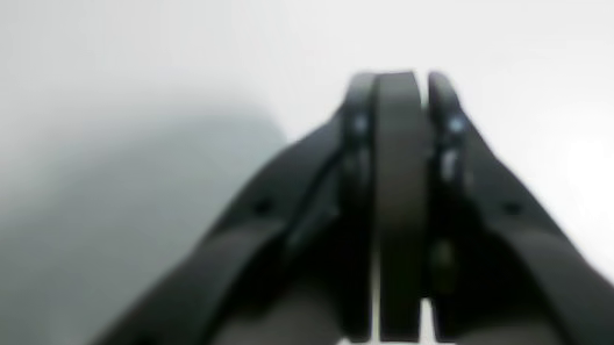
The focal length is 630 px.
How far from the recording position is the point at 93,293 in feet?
0.454

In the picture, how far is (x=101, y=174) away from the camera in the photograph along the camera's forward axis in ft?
0.462

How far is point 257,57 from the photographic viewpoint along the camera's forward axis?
14.3cm

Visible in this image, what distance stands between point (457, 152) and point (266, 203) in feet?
0.097

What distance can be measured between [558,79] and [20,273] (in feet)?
0.411

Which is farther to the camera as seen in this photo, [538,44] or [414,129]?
[538,44]

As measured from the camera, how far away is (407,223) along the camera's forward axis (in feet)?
0.308

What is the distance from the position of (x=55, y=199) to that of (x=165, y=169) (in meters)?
0.023

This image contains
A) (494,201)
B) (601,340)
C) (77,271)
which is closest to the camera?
(601,340)

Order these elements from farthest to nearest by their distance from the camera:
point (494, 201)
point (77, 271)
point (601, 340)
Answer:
point (77, 271), point (494, 201), point (601, 340)

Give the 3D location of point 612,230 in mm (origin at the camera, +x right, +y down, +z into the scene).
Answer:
(72, 14, 143)

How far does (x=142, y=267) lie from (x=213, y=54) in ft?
0.157

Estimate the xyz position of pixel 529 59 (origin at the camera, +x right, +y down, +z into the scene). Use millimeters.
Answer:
(54, -27, 145)

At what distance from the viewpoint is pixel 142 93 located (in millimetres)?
142

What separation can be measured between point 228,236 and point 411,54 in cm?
7.7

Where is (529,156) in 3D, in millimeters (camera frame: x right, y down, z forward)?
(53, -4, 144)

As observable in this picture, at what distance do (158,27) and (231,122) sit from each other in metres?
0.027

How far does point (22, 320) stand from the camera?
0.451 ft

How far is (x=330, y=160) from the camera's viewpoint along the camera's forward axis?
95mm

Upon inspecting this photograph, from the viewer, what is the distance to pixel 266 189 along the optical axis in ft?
0.302

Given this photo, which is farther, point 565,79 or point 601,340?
point 565,79

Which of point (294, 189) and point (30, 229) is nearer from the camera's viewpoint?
point (294, 189)

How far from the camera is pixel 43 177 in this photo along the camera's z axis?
0.463 ft
